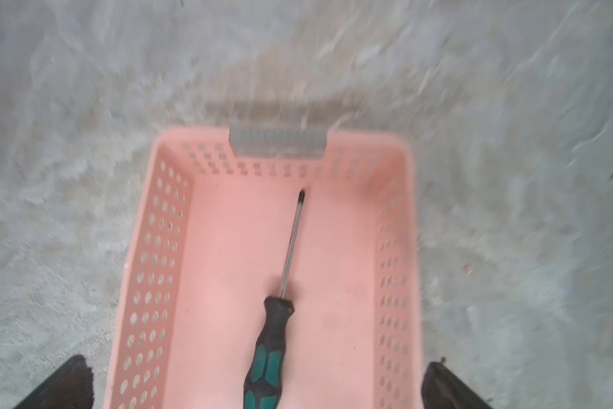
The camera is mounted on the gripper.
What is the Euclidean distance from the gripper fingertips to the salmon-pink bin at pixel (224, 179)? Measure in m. 0.246
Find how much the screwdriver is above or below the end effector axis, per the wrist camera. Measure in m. 0.162 down
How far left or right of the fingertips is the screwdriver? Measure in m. 0.005 to the left
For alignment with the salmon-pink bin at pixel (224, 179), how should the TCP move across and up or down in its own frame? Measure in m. 0.047 to the left and 0.045 down
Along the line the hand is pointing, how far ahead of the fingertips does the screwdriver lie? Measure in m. 0.100
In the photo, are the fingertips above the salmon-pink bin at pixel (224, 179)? no
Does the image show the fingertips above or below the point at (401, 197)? below
